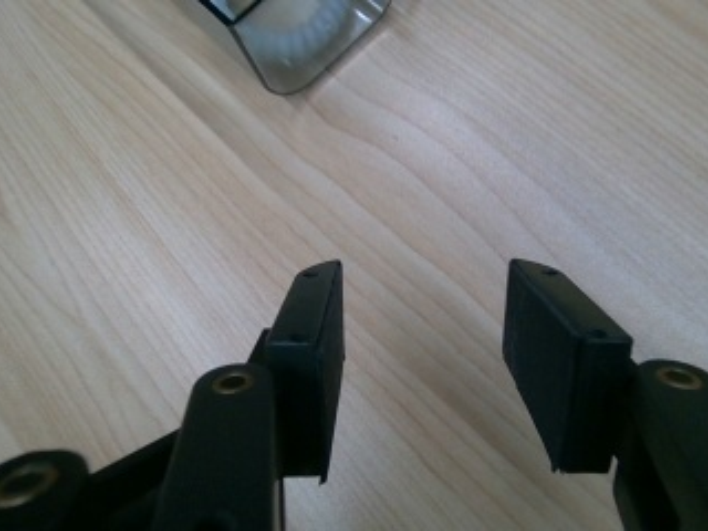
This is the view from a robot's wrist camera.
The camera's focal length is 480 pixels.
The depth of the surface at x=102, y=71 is 19 cm.
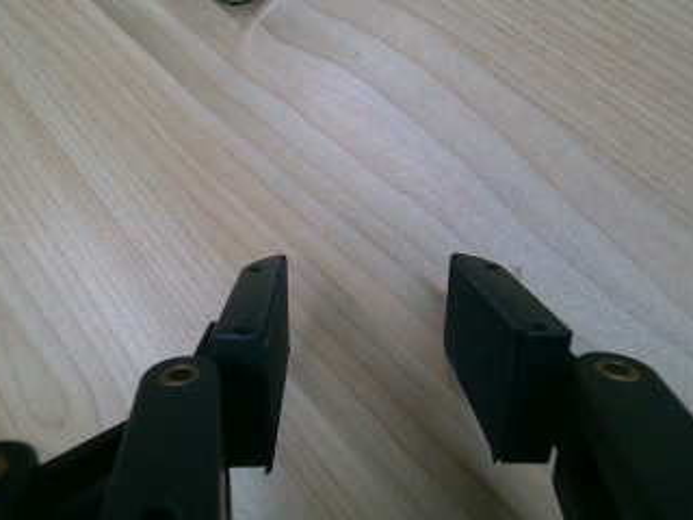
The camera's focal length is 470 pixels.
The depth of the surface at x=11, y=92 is 14 cm.
